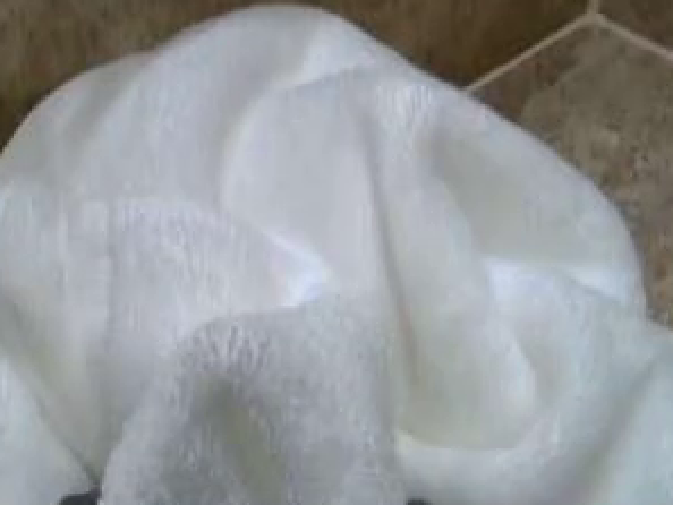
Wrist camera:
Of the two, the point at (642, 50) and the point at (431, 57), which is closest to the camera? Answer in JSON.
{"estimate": "point at (431, 57)"}
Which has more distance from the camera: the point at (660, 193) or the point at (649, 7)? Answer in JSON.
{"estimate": "point at (649, 7)"}
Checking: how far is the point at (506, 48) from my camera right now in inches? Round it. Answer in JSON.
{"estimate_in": 16}
